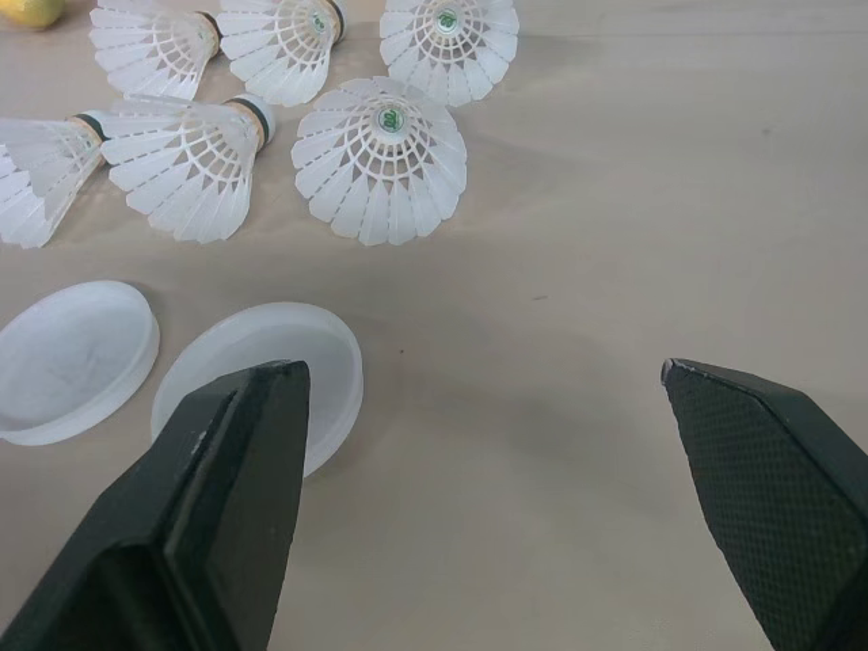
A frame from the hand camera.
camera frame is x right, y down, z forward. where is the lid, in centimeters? -12.5, 1.0, 18.2
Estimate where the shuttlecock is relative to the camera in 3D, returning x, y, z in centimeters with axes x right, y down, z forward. -2.1, -6.5, 19.9
